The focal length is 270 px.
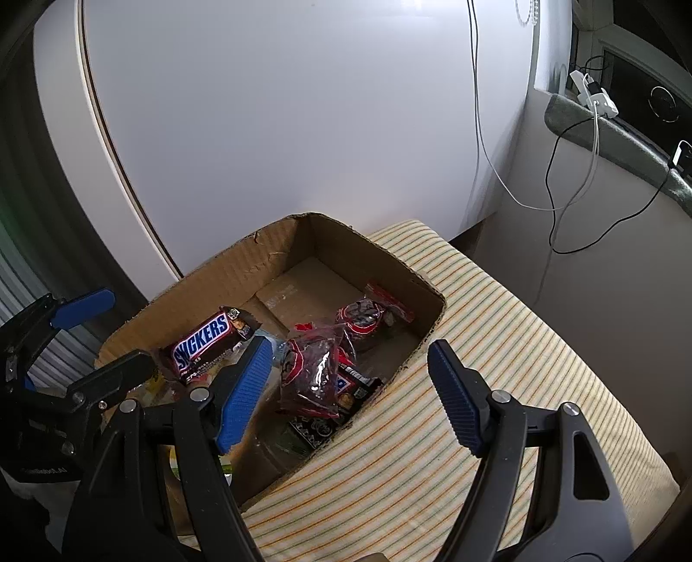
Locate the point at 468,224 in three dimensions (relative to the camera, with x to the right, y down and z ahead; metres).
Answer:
(0.249, -0.103, 0.506)

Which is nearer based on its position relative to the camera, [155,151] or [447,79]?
[155,151]

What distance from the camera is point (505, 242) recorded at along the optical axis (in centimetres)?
56.4

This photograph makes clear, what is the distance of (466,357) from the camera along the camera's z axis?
0.209m

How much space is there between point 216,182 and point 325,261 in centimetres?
13.8

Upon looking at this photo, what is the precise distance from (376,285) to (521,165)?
459 mm

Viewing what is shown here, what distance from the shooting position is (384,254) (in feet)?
0.687

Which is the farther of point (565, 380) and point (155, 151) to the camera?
point (565, 380)

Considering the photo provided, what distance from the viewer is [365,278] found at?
0.245m

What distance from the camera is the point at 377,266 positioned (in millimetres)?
224

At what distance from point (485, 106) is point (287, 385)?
0.430 m

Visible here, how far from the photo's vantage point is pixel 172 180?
0.161 metres

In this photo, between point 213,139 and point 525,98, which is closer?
point 213,139

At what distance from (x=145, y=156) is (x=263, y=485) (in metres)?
0.250

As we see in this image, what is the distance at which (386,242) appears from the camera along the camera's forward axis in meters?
0.306

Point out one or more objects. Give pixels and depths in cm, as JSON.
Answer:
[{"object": "worktop", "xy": [498, 329], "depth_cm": 22.3}, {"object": "open cardboard box", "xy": [277, 254], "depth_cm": 25.9}]

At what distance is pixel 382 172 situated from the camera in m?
0.287

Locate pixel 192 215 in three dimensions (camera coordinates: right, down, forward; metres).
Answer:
(-0.127, -0.048, 0.188)
